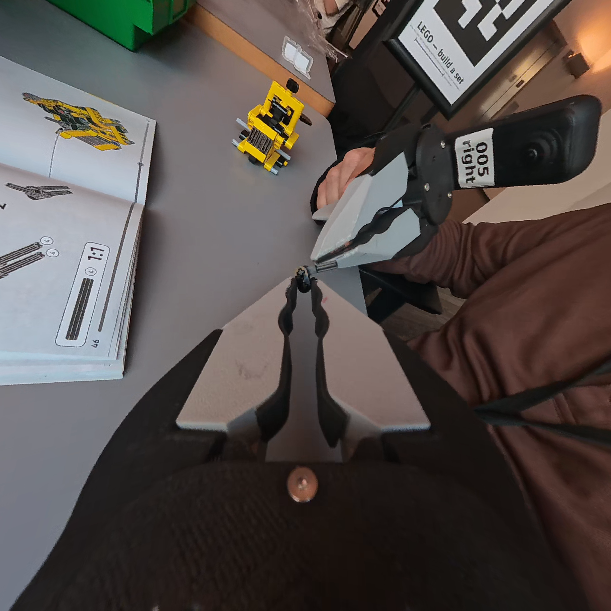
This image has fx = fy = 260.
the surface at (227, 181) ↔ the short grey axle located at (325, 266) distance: 16.1 centimetres
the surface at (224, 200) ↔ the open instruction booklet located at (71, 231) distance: 12.6 centimetres
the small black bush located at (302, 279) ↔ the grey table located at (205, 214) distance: 12.2 centimetres
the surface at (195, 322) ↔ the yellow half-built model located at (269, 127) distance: 23.3 centimetres
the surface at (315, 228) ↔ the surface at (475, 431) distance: 25.4 centimetres
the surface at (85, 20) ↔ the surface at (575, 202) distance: 305.3 centimetres
